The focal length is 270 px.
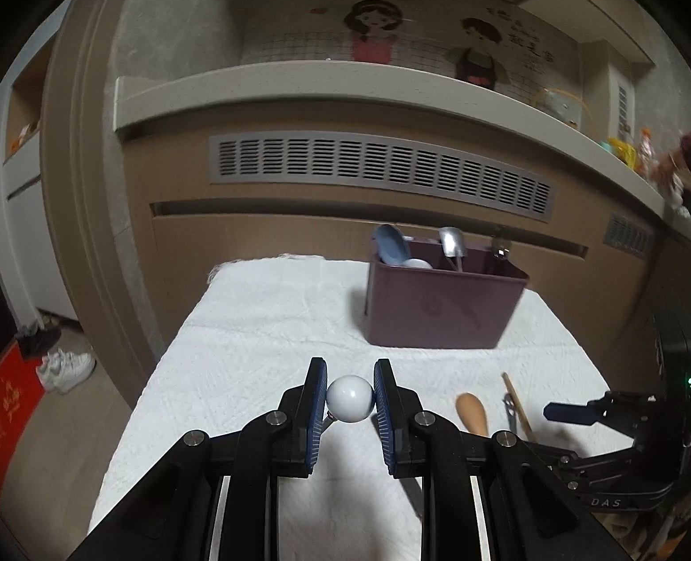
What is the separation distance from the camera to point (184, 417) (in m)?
0.190

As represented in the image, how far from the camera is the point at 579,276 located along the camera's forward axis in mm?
430

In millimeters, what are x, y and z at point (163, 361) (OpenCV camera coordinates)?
(-203, 87, 244)

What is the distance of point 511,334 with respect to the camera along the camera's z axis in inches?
12.98

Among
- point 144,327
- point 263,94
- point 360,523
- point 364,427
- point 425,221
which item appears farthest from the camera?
point 144,327

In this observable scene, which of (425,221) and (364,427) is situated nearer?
(364,427)

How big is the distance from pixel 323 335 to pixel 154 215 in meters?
0.390

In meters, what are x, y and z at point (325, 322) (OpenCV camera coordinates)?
(-0.024, 0.050, 0.328)

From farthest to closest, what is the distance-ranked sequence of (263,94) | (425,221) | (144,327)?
(144,327) → (425,221) → (263,94)

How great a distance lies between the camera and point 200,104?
29.4 centimetres

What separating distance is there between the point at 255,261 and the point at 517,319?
430mm

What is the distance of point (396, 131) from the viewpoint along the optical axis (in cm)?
33.9

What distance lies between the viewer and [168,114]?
304 millimetres

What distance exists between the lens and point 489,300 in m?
0.265

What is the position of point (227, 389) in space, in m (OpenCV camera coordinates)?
(-0.113, 0.102, 0.227)

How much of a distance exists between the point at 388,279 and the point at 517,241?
1.065 feet

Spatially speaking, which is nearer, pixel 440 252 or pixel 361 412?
pixel 361 412

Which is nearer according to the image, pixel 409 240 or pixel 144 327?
pixel 409 240

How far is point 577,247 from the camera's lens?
0.412m

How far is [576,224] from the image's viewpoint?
1.246ft

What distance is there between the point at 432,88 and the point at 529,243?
1.055ft

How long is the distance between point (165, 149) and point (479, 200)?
0.517 metres

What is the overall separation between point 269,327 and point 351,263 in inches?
7.06
